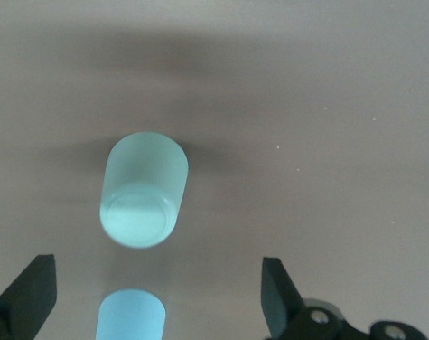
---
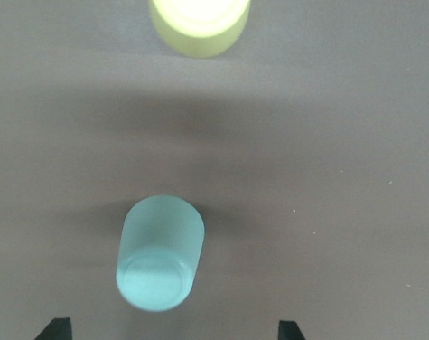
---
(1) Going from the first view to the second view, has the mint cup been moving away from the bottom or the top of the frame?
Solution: the top
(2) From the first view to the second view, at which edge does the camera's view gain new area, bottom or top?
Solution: top
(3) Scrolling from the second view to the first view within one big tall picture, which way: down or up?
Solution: down
